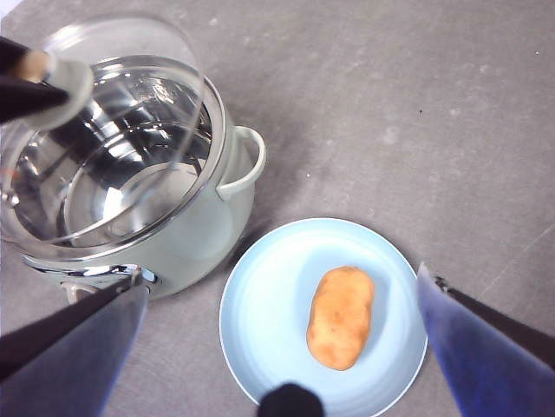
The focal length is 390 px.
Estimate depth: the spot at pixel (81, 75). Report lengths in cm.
31.1cm.
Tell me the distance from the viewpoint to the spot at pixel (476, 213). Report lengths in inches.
16.9in.
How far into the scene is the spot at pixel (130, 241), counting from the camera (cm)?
31.3cm.
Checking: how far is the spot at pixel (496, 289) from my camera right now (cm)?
38.9cm.
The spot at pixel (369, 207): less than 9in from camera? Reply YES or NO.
NO.
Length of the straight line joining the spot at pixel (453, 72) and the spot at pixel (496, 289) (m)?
0.297m.
